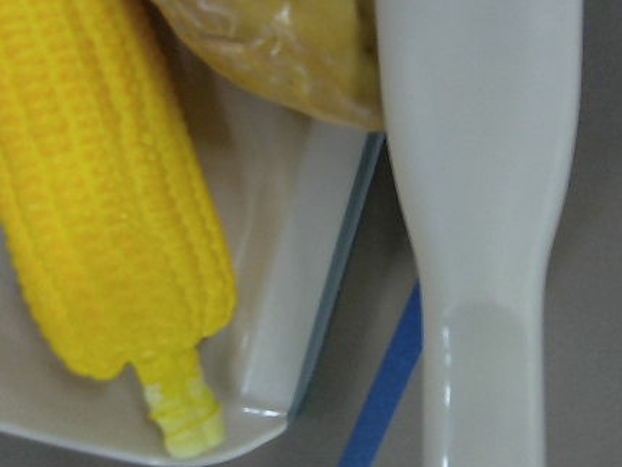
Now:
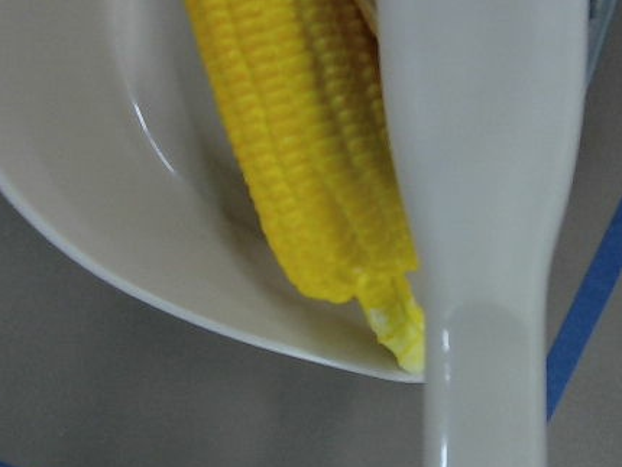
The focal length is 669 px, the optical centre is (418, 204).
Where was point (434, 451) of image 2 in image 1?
moved
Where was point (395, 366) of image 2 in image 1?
[159, 449]
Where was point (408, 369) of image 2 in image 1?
[174, 452]
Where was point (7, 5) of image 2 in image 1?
out of view
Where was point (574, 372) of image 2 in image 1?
[381, 444]
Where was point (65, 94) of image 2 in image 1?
out of view
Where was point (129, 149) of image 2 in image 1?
out of view
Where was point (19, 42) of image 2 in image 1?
out of view
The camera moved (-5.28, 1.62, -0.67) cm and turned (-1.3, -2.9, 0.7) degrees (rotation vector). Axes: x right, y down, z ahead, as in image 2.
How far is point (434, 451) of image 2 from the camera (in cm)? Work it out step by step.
Same point in image 1: it moved, so can't triangulate
Depth by eye ≈ 12.1 cm
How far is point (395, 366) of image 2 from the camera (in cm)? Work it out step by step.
Same point in image 1: (159, 449)
Lens distortion: small
With the camera's turn undone = (159, 449) rotated by (1.3, 2.9, -0.7) degrees = (202, 431)
Parallax in x = 202 - 395 = -193 px
Pixels from centre = 202 - 418 = -216 px
Depth = (focal length * move right - pixels from centre * move ahead) / parallax = (669 * (-5.28) - (-216) * (-0.67)) / (-193) = (-3532.32 - 144.72) / (-193) = -3677.04 / (-193) = 19.1 cm
